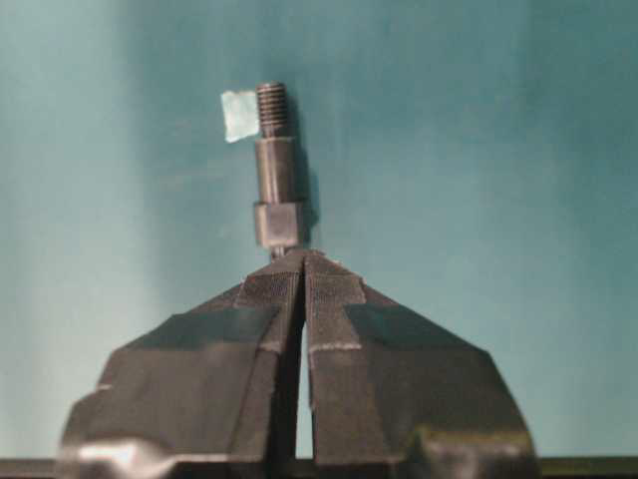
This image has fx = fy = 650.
Judging by eye, the shaft near column 274, row 180 is 218mm from the camera.
The distance separating the spot at pixel column 199, row 330 and the shaft near column 274, row 180 is roughly 133mm.
Judging by eye, the spot at pixel column 222, row 205 is 232mm from the camera.
The spot at pixel column 52, row 342 is at a depth of 244mm.
From the lens, the spot at pixel column 155, row 239 is about 235mm away.
Measured from the camera, the spot at pixel column 461, row 76 is 223mm away.
Of the pair the spot at pixel column 199, row 330 and the spot at pixel column 256, row 58, the one farther out is the spot at pixel column 256, row 58.
The spot at pixel column 557, row 442 and the spot at pixel column 52, row 342 are 203mm apart.
